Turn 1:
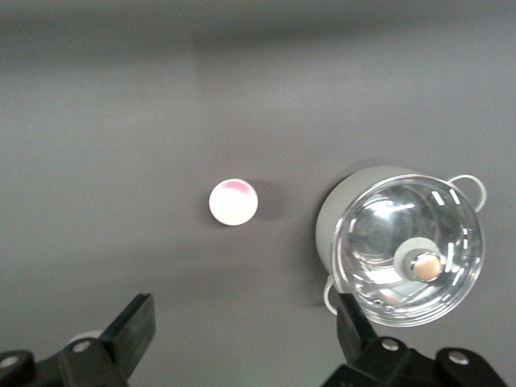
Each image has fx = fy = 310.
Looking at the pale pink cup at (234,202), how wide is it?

0.080 m

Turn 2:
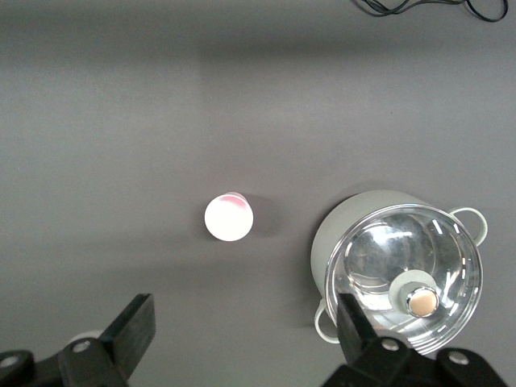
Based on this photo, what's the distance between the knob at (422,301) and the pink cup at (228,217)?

0.297 m

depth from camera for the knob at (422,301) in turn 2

0.412 m

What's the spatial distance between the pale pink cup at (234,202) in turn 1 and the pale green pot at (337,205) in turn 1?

0.169 m

